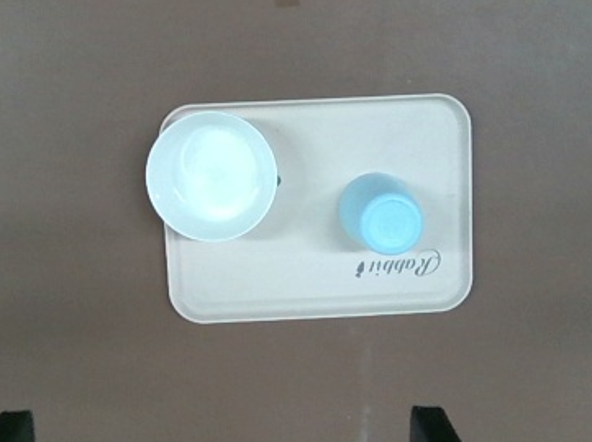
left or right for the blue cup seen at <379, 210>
The blue cup seen at <379, 210>? right.
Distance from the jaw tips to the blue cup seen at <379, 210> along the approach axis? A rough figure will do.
39 cm more.
